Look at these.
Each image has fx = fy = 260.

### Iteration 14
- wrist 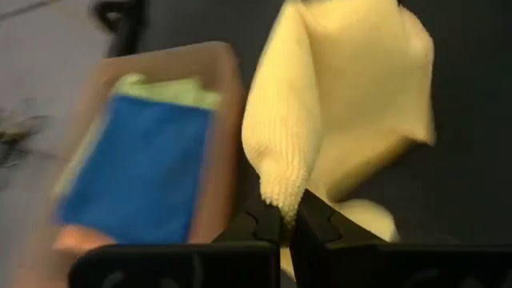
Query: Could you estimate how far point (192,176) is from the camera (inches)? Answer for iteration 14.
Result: approx. 9.9 in
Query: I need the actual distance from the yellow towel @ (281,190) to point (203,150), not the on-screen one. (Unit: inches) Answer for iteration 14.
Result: approx. 7.2 in

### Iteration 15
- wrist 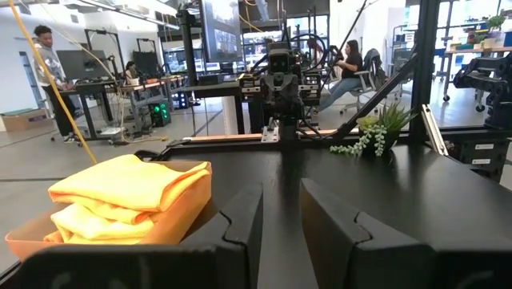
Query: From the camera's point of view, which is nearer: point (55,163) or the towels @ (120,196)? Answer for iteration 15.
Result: the towels @ (120,196)
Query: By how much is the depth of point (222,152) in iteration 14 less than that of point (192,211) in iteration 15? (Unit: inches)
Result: 6.5 in
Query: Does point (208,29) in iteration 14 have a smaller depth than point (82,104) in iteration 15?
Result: yes
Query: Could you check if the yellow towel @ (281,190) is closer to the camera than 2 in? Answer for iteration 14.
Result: no
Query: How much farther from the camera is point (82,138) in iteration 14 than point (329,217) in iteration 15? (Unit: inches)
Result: 9.0 in
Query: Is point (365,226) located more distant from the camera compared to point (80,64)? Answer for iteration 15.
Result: no
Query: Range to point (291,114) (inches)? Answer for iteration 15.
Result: approx. 29.1 in
